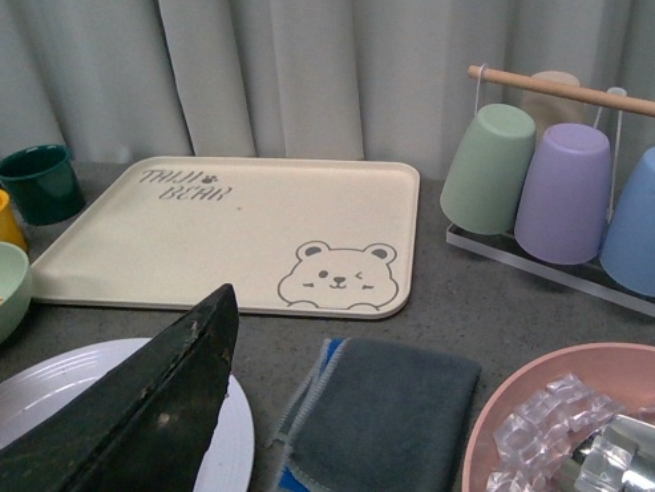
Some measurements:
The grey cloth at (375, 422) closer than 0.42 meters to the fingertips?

yes

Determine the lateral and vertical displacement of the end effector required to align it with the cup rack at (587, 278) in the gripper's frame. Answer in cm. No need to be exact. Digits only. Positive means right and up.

+17, -26

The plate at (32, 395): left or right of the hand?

left

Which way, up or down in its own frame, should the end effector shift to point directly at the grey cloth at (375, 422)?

down

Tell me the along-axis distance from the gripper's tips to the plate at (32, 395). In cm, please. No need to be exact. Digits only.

17

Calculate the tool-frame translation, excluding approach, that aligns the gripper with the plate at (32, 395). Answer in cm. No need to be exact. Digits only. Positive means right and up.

-28, -26

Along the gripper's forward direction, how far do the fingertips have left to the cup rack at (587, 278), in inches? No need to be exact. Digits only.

12

